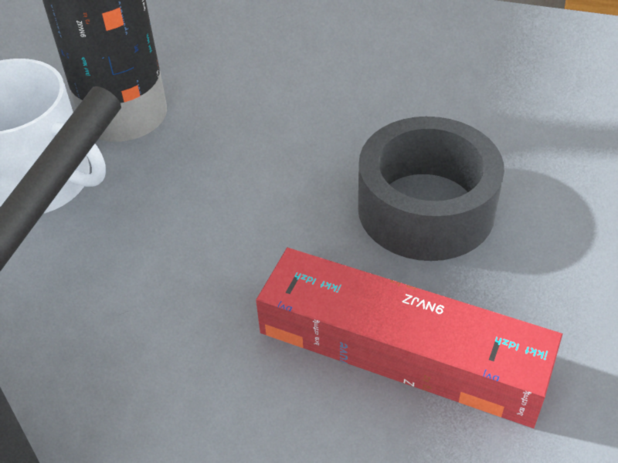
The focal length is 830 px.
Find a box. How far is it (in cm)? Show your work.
Pixel: (410, 335)
Edge pixels: (263, 286), (548, 381)
Size in pixels = √((548 − 263)² + (381 − 286)²) = 300 px
Physical size ≈ 18.6 cm
Distance from the camera = focal length × physical size ÷ size in pixels = 830 × 18.6 ÷ 300 = 51.5 cm
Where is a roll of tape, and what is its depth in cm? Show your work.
Pixel: (433, 157)
Edge pixels: (359, 187), (500, 190)
Size in pixels = √((500 − 359)² + (190 − 187)²) = 141 px
Physical size ≈ 10.0 cm
Distance from the camera = focal length × physical size ÷ size in pixels = 830 × 10.0 ÷ 141 = 58.9 cm
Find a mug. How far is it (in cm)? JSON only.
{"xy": [28, 141], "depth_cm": 59.6}
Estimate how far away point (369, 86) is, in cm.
74.0
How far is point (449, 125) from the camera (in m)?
0.630
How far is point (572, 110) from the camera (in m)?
0.711
